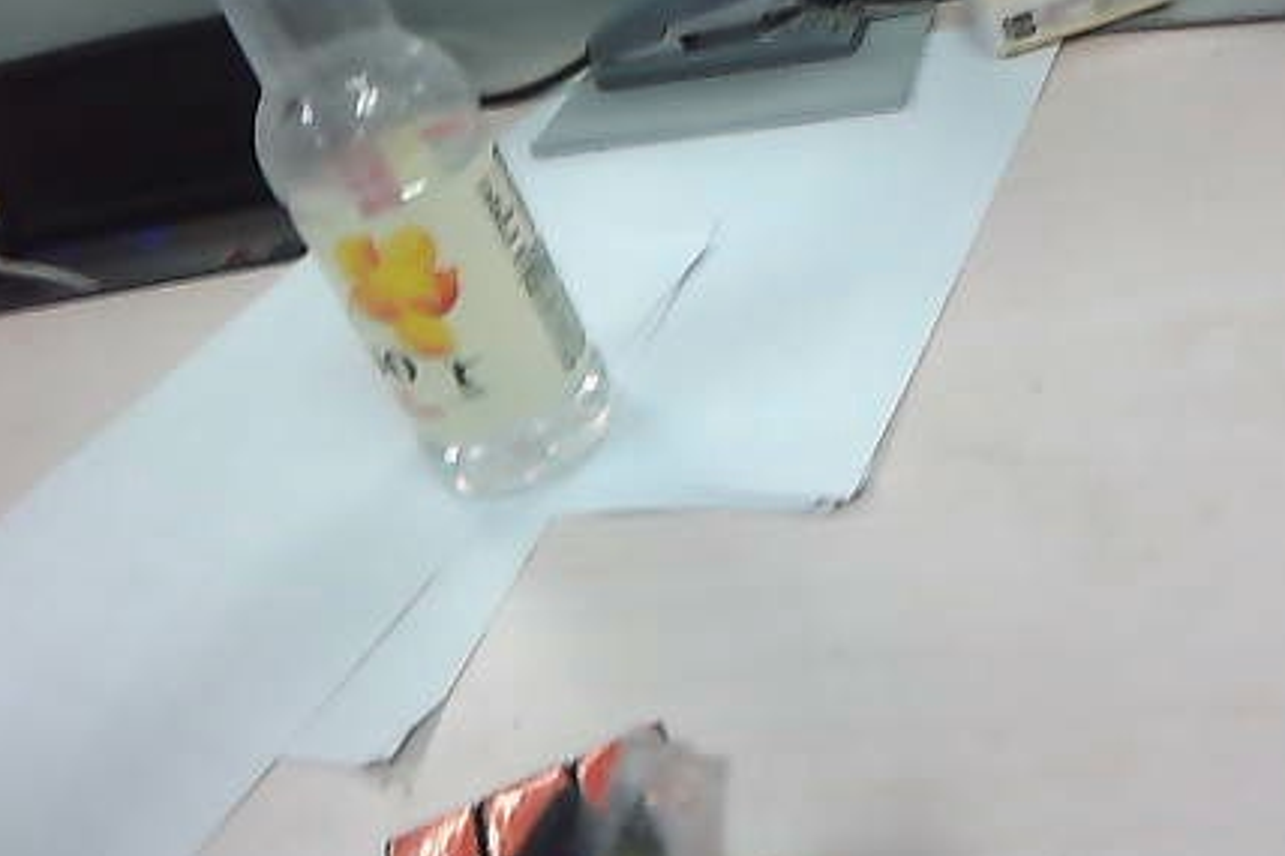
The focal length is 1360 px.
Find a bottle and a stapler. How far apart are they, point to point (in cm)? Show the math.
Bottle: at (382, 160), depth ≈ 37.2 cm
Stapler: at (755, 10), depth ≈ 62.7 cm
Gap in the image plane ≈ 14.0 cm
Depth gap = 62.7 - 37.2 = 25.5 cm
Distance = √(gap in the image plane² + depth gap²) = √(14.0² + 25.5²) = 29.1 cm
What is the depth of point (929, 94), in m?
0.570
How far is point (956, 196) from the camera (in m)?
0.497
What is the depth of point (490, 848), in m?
0.253
